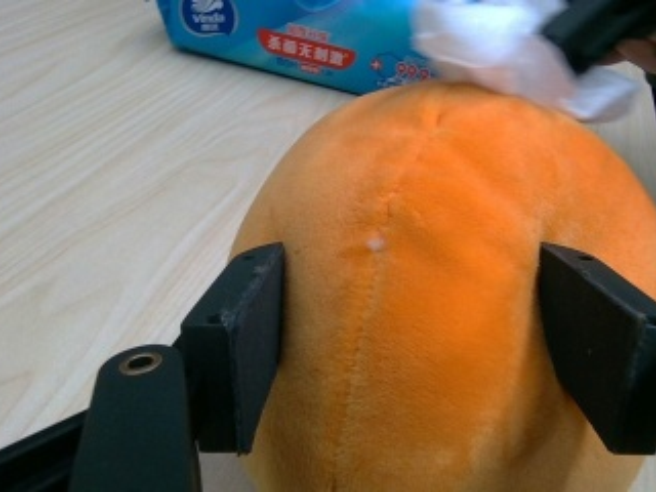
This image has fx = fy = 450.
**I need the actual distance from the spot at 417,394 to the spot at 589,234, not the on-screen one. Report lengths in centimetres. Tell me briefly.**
Close to 5.2 cm.

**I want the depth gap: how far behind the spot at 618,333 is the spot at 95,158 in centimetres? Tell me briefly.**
The spot at 95,158 is 16.1 cm farther back.

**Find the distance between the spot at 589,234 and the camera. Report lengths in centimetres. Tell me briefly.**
Its depth is about 9.2 cm.

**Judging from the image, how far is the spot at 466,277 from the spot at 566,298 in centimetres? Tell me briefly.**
Best guess: 1.9 cm.

